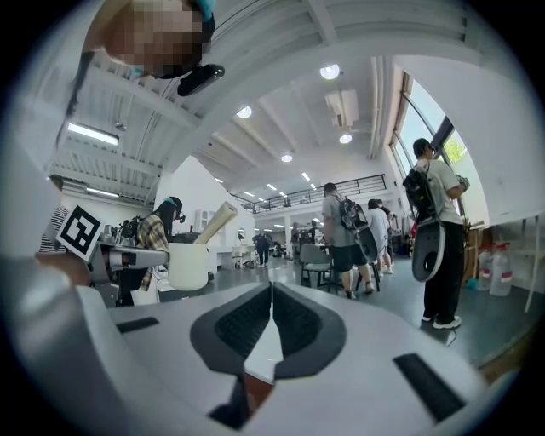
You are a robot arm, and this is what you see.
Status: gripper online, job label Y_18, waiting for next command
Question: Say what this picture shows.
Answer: A fisheye view past a gripper's dark jaws into a busy, high-ceilinged room with people, chairs and tables.

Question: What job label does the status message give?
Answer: Y_18

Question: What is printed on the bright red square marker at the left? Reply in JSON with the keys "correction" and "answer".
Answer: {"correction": "The square marker at the left is black and white, not red.", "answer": "A blocky black-and-white pattern"}

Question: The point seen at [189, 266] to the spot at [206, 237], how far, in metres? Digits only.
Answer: 0.08

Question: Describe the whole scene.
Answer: This is a wide fisheye view of a large, bright indoor space with a high white ceiling, hanging lights and a railed upper level. Several people are standing around, some wearing backpacks, with chairs and tables among them. Dark gripper jaws are in the foreground, and tall windows are on the right.

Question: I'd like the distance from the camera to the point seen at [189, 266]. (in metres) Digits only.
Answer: 0.22

